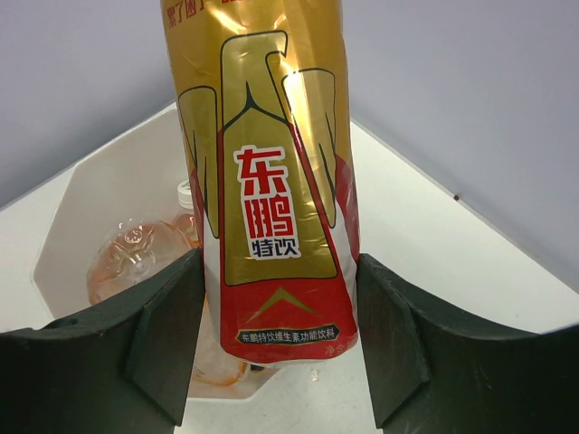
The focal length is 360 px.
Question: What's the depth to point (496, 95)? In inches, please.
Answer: 17.2

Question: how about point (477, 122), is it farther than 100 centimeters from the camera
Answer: nope

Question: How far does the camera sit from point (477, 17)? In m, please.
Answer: 0.397

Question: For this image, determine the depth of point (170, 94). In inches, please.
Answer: 28.3

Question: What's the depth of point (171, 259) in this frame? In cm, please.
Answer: 19.9

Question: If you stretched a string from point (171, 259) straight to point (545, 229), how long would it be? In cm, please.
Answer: 53.1

